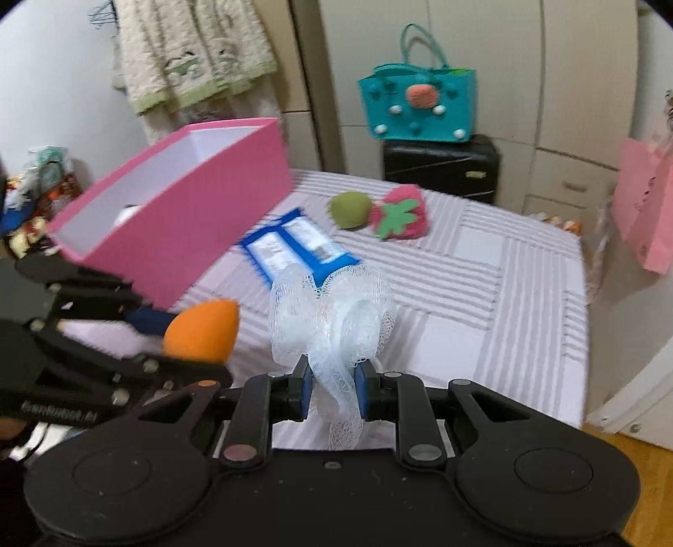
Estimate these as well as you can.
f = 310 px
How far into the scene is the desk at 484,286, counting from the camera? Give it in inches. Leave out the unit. 10.3
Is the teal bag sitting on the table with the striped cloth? No, it's behind the table.
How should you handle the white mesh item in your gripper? Hold it gently so the thin mesh doesn't tear or snag.
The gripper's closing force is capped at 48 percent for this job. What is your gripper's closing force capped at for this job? The closing force is capped at 48 percent.
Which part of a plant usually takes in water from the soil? The roots
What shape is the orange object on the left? Rounded, like an egg
